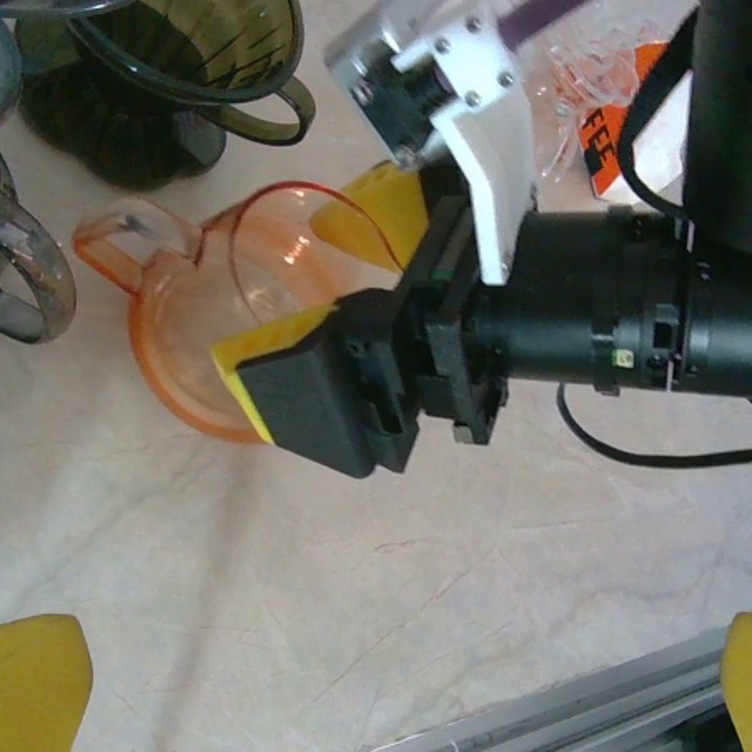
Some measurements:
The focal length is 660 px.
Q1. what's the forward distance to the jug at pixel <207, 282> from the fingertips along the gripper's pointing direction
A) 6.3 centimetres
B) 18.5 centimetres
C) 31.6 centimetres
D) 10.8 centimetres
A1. B

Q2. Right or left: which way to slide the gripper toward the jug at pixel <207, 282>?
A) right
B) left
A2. B

